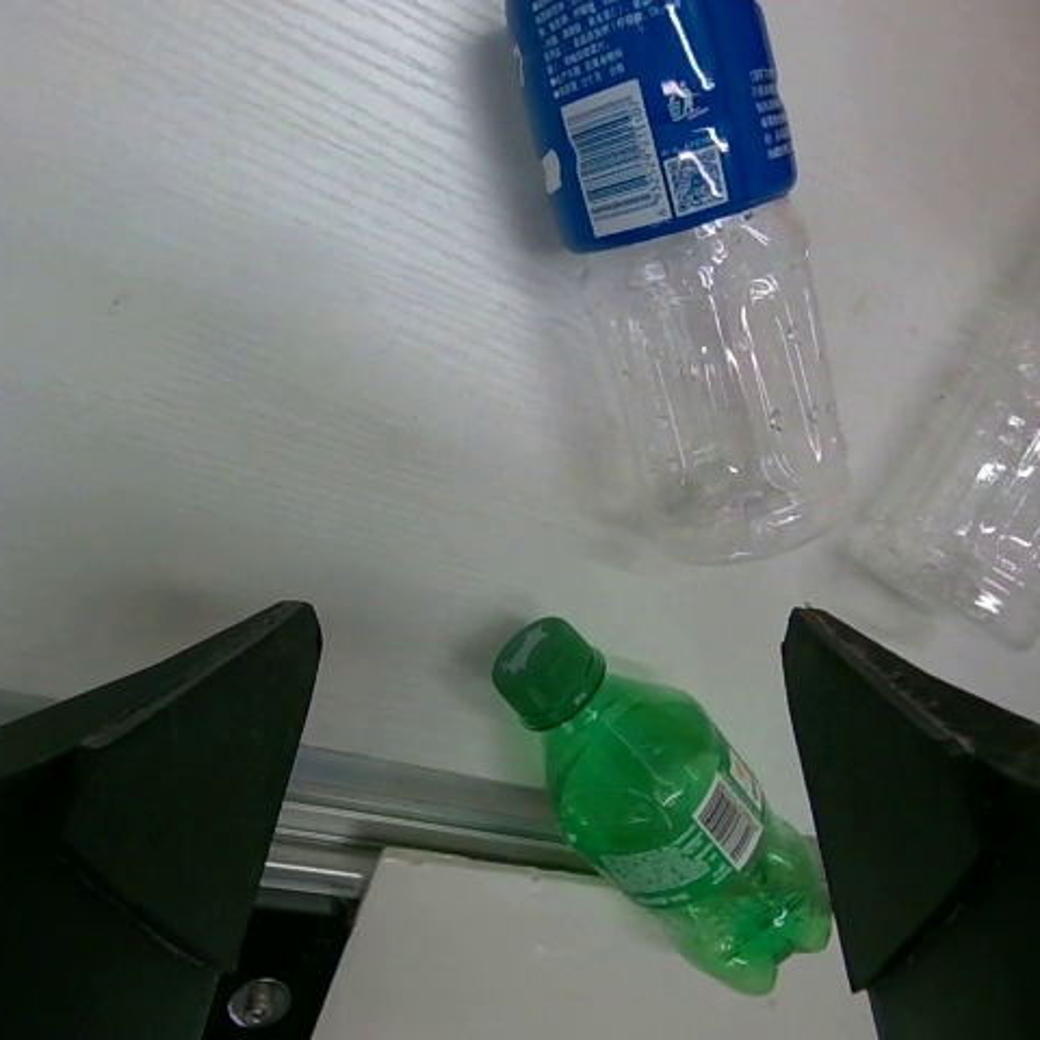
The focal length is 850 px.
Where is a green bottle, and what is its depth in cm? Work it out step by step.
Position in the image: (659, 802)
Edges: (586, 857), (728, 746)
Size in pixels = sqrt((728 - 586)^2 + (857 - 746)^2) = 180 px
Actual size: about 5.7 cm
Depth = focal length * actual size / size in pixels = 850 * 5.7 / 180 = 26.9 cm
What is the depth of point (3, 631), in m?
0.237
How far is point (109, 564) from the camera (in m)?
0.241
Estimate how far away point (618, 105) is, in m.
0.203
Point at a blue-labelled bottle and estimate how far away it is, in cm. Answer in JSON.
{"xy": [653, 102], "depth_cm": 20.1}
